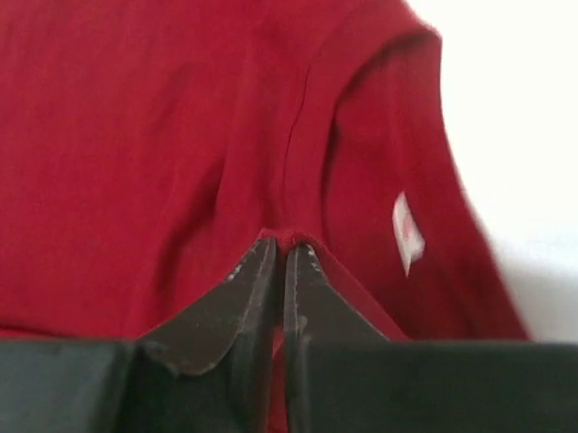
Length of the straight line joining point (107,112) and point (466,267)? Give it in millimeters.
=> 226 millimeters
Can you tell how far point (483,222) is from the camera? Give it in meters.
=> 0.226 meters
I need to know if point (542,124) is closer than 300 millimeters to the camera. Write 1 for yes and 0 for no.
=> 1
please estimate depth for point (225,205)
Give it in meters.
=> 0.281 meters
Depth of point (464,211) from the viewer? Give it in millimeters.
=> 229 millimeters
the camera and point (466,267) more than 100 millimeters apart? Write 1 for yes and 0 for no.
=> 1
